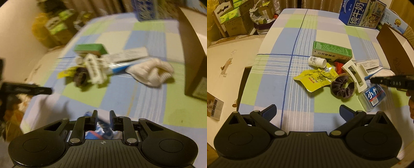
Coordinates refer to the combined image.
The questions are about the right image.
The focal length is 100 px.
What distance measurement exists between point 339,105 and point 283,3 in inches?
63.79

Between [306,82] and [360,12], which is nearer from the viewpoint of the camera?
[306,82]

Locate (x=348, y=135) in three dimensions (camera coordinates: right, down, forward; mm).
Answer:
(28, 36, 54)

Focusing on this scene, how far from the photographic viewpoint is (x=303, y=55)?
0.987ft

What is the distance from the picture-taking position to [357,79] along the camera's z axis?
0.234 metres

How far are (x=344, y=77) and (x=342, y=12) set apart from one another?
445mm

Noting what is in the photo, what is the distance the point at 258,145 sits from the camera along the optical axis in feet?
0.145

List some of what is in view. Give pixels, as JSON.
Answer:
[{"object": "clear blue-labelled box", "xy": [373, 96]}, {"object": "scrunchie", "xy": [342, 87]}]

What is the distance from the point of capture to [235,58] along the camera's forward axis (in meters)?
0.626

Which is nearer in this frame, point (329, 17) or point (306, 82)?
point (306, 82)

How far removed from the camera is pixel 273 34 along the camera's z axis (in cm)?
34.9

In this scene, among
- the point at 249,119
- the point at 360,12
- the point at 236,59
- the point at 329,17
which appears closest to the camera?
the point at 249,119

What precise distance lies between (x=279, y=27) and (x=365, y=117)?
1.484ft

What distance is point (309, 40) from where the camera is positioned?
1.110ft

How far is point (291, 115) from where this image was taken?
210mm

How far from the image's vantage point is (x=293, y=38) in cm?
33.9

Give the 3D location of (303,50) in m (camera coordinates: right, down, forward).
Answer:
(-0.018, -0.109, 0.313)

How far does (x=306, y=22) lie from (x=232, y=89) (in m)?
0.610
